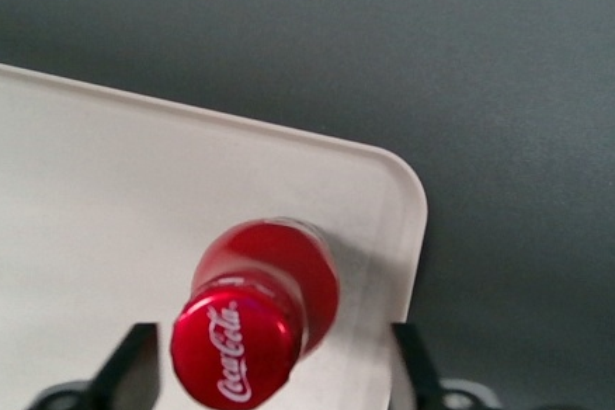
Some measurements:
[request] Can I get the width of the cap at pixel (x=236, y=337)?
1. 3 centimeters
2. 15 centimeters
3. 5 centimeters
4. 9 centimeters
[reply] 1. 3 centimeters
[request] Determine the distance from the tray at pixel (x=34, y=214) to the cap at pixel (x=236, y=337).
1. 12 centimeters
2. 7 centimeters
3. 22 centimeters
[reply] 3. 22 centimeters
